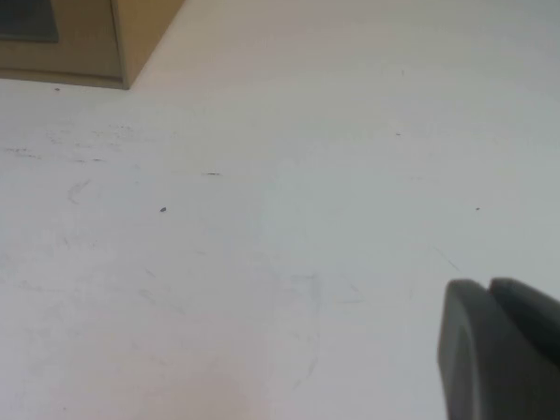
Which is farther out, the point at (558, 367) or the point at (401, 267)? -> the point at (401, 267)
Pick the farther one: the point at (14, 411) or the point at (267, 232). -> the point at (267, 232)
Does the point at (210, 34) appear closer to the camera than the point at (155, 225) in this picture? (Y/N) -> N
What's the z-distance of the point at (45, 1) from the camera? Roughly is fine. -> 41 centimetres
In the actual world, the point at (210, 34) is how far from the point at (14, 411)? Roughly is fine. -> 40 centimetres
